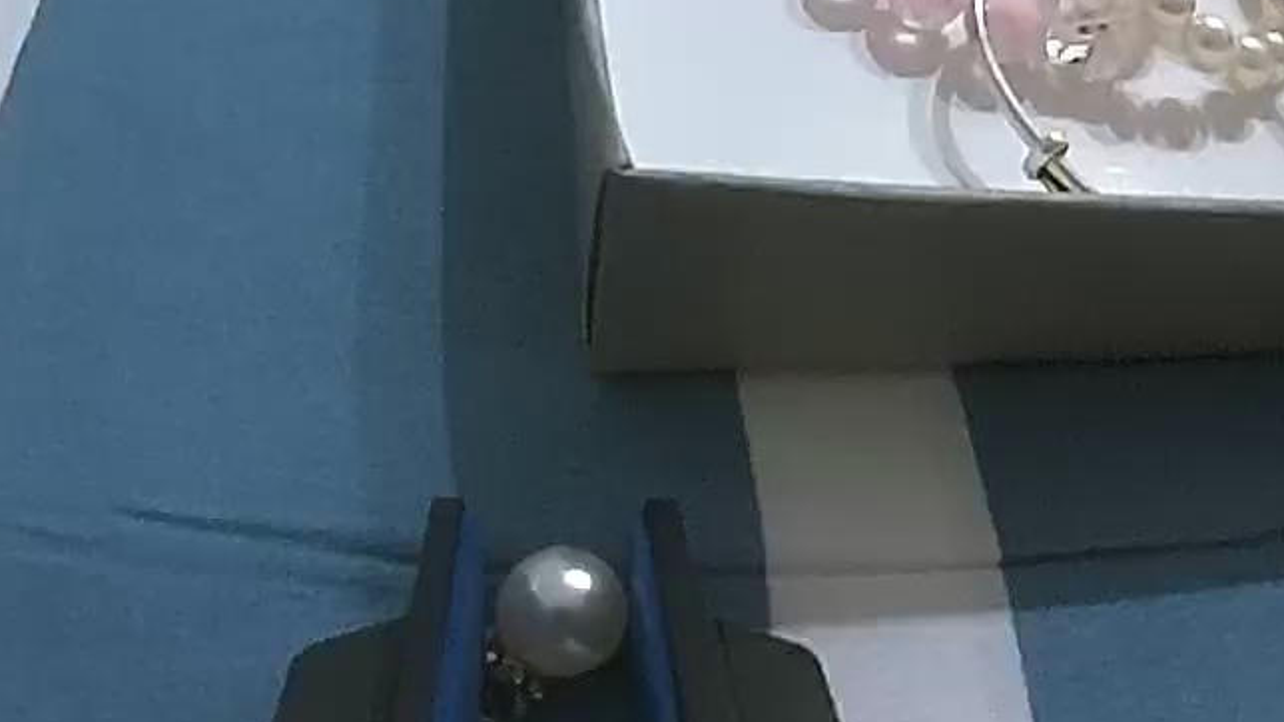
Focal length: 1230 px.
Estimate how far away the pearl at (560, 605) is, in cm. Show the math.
True size: about 1.4 cm
Edges: (560, 547), (560, 681)
Apparent size = 681 - 547 = 134 px
Distance = focal length * true size / apparent size = 1230 * 1.4 / 134 = 12.9 cm
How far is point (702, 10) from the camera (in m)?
0.187
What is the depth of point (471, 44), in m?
0.182
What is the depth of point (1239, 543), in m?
0.132
